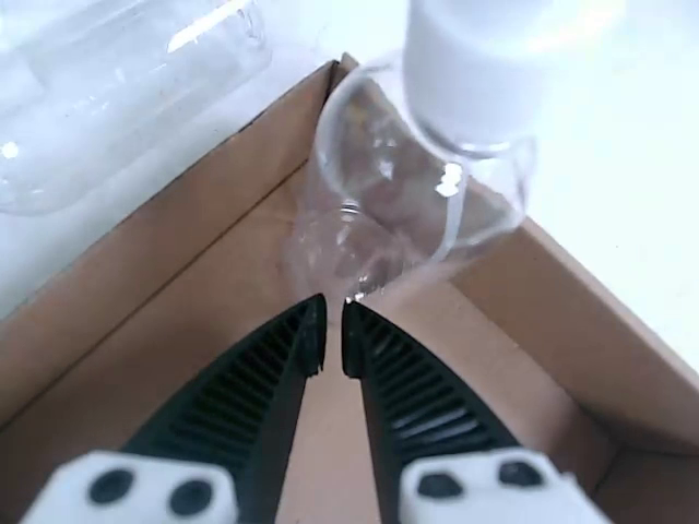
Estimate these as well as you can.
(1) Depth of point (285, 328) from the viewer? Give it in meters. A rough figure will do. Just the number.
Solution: 0.12
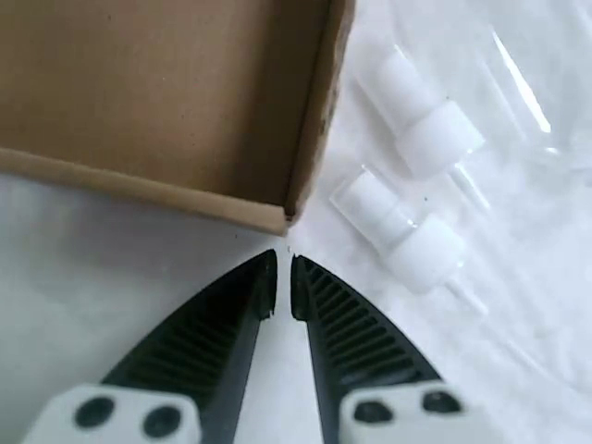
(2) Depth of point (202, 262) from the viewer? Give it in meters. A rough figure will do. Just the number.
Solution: 0.16
